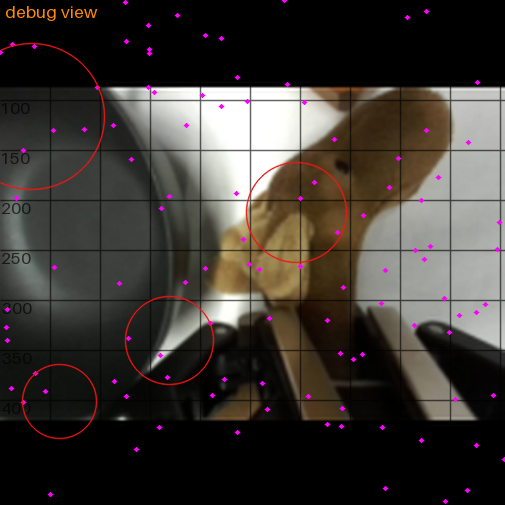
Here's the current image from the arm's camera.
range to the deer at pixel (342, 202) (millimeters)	114
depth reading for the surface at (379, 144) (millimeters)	113
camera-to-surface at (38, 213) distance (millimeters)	185
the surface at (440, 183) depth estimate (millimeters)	146
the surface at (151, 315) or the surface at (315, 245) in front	surface at (315, 245)
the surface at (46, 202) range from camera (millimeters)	183
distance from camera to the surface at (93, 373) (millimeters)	166
